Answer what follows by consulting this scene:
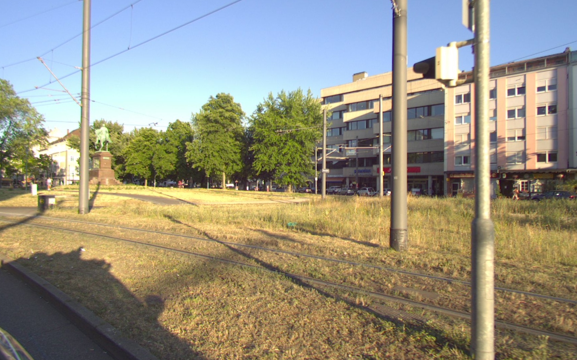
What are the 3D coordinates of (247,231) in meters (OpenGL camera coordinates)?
(-1.34, -1.63, -11.14)

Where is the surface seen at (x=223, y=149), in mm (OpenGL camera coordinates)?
(-10692, 4811, -55378)

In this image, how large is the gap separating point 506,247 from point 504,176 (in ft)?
144

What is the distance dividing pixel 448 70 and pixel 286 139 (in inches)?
1902

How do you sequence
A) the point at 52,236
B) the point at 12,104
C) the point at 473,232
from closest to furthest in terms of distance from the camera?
the point at 52,236, the point at 473,232, the point at 12,104

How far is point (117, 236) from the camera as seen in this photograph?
994cm

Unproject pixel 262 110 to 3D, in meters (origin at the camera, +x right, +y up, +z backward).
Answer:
(-4.19, 10.63, -53.95)

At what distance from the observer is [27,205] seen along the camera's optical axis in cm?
2373

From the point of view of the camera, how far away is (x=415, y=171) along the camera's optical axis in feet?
196

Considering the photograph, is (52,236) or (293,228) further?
(293,228)

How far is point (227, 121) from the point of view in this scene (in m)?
54.4

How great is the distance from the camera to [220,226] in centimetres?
1248

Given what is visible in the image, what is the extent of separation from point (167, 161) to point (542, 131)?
2552 inches

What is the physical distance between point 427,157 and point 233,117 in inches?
1327

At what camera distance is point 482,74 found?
8.92ft

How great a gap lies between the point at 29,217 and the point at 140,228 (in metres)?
7.67

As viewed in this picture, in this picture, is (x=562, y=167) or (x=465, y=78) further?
(x=562, y=167)

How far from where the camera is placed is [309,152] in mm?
52577

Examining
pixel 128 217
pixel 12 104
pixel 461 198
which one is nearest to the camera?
pixel 128 217

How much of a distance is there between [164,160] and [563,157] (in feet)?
222

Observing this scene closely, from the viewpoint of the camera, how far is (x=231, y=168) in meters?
58.7

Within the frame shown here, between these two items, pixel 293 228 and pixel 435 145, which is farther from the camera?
pixel 435 145

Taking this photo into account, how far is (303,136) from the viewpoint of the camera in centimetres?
4973
